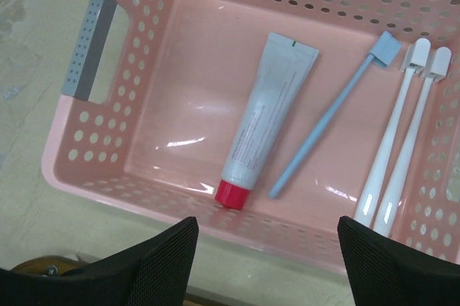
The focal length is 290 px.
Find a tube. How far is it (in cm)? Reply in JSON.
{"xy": [287, 57], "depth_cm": 26.6}
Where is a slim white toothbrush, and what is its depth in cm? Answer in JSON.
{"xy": [438, 60], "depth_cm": 25.2}
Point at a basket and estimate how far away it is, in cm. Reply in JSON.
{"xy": [137, 148], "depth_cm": 28.2}
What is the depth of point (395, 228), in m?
0.265
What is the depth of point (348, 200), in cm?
26.8
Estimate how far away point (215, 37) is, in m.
0.286
